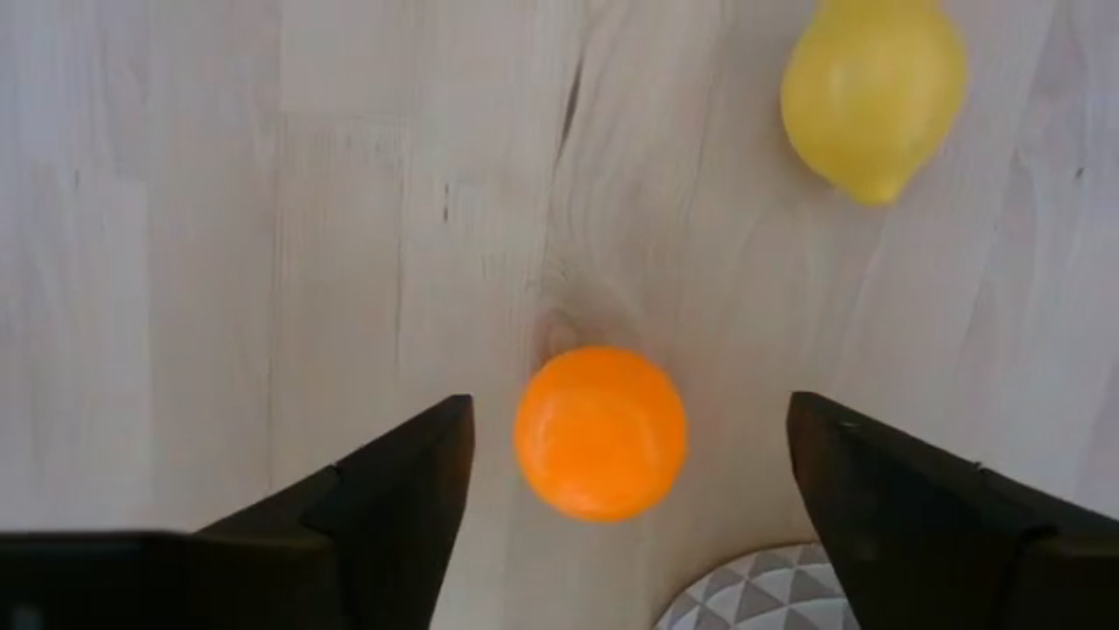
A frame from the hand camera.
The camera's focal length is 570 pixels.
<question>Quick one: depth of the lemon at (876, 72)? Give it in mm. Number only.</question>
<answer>134</answer>
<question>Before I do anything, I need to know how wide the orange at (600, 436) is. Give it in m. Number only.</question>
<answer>0.048</answer>
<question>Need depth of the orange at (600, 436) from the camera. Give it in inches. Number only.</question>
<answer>6.0</answer>
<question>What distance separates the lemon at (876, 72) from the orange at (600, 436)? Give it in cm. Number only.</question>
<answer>11.3</answer>
